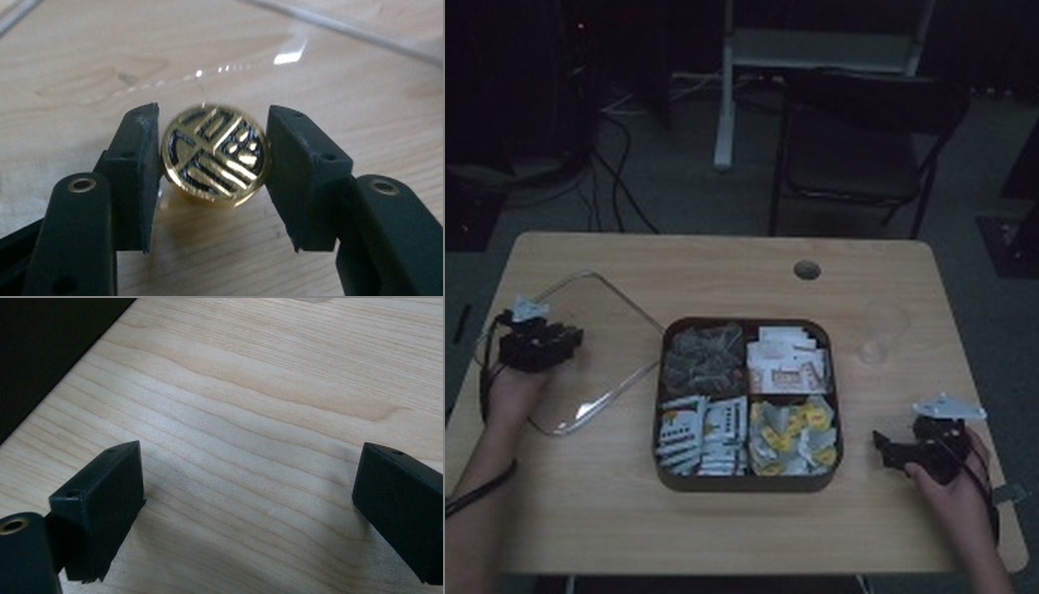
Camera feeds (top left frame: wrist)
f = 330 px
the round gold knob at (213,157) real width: 2.9 cm
